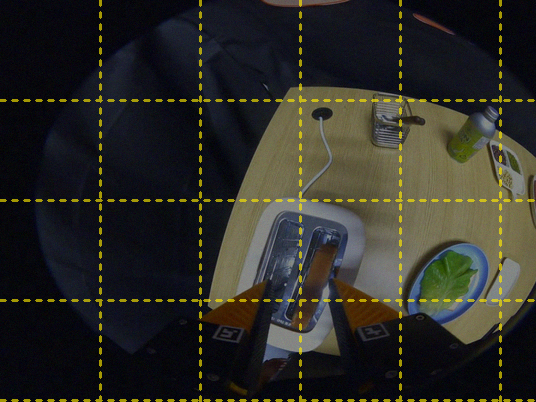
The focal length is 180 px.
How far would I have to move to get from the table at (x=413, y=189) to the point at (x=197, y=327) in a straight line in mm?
~405 millimetres

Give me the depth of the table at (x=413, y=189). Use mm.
~283 millimetres

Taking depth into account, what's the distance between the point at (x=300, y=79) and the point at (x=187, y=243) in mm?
~910 millimetres

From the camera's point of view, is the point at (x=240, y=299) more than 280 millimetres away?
no

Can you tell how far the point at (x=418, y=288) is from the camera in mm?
~212 millimetres

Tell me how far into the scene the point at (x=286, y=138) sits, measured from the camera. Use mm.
~460 millimetres

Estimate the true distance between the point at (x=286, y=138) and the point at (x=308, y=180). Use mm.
~161 millimetres

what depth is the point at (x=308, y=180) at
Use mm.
~394 millimetres

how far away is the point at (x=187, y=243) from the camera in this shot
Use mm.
~628 millimetres

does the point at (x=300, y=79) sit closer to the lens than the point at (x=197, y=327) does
no

